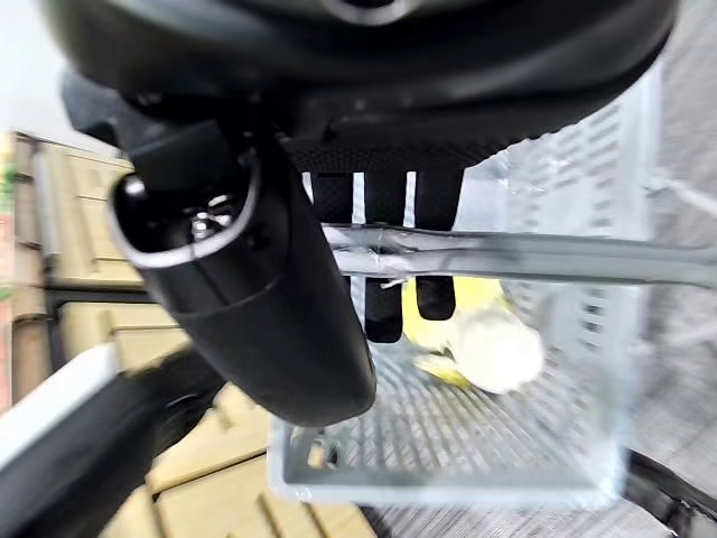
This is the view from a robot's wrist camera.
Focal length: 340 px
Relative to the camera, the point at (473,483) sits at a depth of 26.3 cm.
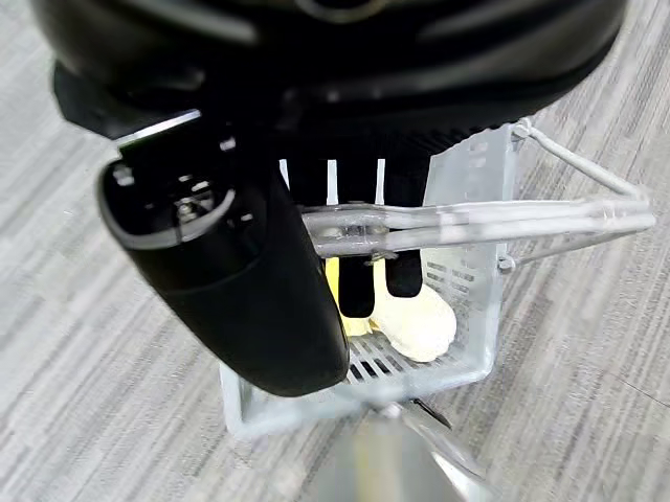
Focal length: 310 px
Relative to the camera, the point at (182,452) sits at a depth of 57.0 cm.
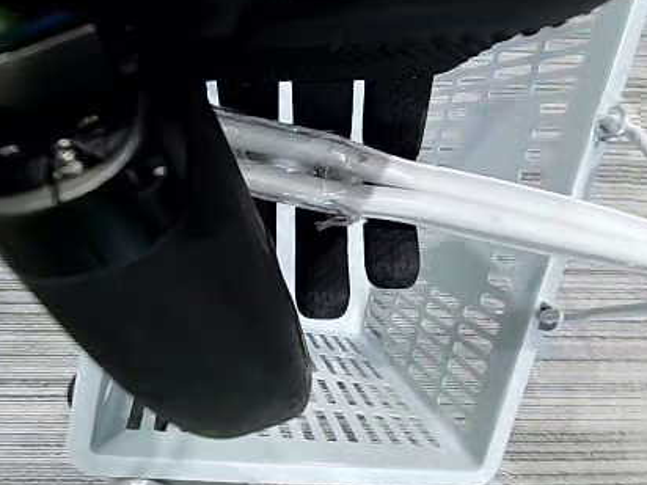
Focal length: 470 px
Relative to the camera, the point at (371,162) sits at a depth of 9.7 cm.
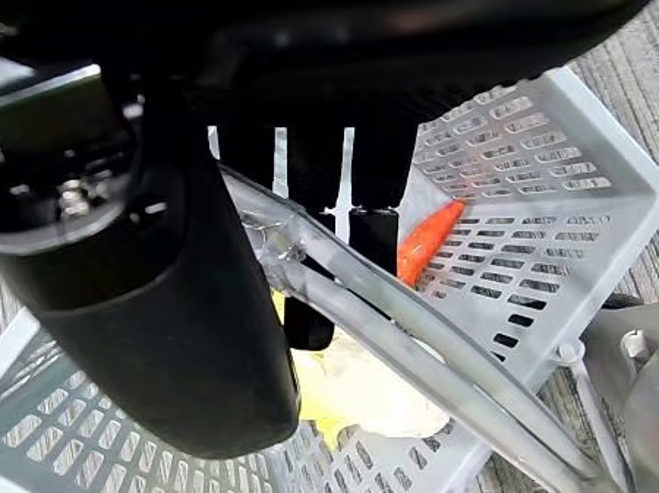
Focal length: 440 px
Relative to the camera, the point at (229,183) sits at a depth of 10.9 cm.
